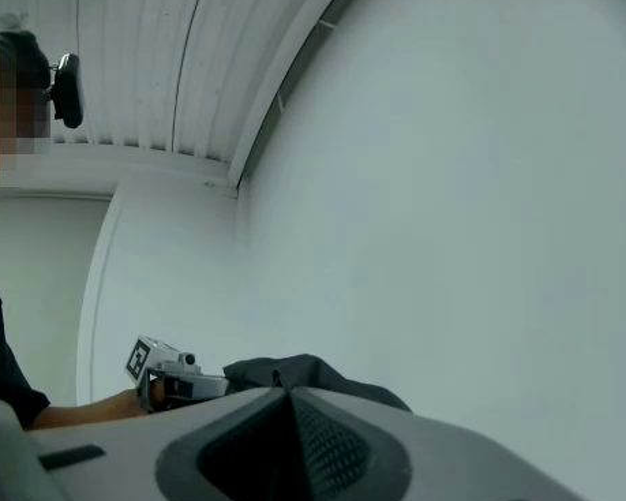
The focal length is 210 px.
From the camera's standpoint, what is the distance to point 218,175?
169.8 centimetres

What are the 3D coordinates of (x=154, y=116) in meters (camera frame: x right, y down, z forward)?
(-1.159, -1.093, 1.217)

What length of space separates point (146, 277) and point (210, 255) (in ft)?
1.605

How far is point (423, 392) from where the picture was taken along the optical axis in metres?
0.296

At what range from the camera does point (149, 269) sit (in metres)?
1.149

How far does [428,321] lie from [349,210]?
365 millimetres

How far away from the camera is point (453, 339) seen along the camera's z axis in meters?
0.291

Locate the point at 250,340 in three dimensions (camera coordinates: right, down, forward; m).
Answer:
(-0.338, 0.488, 1.012)

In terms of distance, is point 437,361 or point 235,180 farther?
point 235,180

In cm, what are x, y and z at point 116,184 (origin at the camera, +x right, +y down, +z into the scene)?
(-157.9, -62.0, 125.9)

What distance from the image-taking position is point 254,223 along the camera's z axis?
1.376 metres

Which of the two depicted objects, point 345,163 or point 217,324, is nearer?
point 345,163

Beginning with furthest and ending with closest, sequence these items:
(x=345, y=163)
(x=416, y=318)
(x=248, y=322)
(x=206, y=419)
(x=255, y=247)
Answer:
(x=255, y=247) → (x=248, y=322) → (x=345, y=163) → (x=416, y=318) → (x=206, y=419)

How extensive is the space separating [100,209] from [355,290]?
204.5 centimetres

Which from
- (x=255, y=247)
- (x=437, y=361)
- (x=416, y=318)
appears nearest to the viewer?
(x=437, y=361)

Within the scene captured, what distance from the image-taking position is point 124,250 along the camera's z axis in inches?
43.29

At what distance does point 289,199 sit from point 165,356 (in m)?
0.840

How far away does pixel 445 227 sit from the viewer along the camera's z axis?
0.357m

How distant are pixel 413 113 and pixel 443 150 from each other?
5.95 inches

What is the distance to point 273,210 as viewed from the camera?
3.691 ft

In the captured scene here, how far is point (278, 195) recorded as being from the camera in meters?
1.105

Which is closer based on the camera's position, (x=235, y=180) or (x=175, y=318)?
(x=175, y=318)

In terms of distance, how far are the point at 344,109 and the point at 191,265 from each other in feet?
4.320
